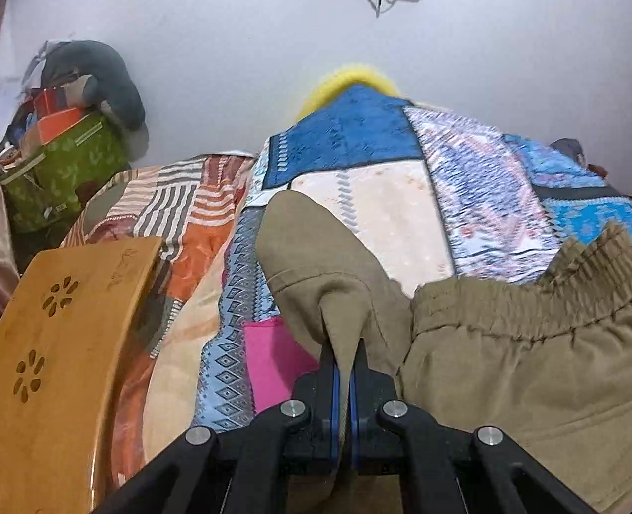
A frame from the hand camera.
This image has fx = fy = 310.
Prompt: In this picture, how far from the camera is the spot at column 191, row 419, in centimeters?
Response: Looks like 21.2cm.

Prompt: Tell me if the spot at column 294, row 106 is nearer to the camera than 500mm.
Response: No.

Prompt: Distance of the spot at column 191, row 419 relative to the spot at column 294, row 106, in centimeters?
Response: Estimated: 113.8cm.

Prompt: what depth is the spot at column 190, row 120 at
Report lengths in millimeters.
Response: Depth: 1099mm.

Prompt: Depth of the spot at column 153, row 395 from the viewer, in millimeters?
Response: It's about 233mm away.

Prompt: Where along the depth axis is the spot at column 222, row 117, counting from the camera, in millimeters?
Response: Its depth is about 1106mm.

